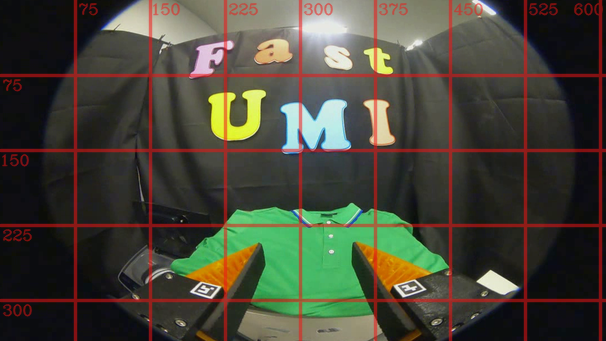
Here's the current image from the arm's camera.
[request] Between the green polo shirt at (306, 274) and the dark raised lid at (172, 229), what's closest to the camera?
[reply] the green polo shirt
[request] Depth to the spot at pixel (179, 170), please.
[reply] 33.3 inches
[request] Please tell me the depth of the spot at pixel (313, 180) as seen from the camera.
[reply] 36.9 inches
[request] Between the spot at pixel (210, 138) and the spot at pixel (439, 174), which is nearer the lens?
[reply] the spot at pixel (439, 174)
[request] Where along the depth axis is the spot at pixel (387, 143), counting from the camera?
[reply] 35.6 inches
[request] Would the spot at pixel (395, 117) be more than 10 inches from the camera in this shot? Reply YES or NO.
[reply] YES
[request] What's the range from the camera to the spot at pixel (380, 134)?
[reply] 35.5 inches
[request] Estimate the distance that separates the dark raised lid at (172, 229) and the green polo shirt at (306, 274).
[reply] 18.1 inches
